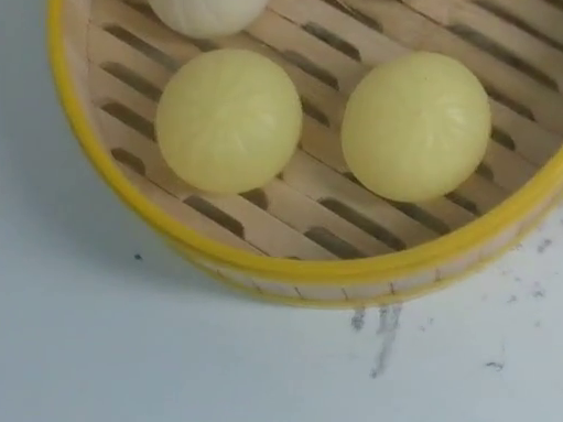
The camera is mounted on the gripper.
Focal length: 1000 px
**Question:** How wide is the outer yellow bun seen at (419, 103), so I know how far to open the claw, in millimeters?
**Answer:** Approximately 56 millimeters.

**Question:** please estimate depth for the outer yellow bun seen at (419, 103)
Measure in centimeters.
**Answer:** The camera is 37.0 centimeters from the outer yellow bun seen at (419, 103).

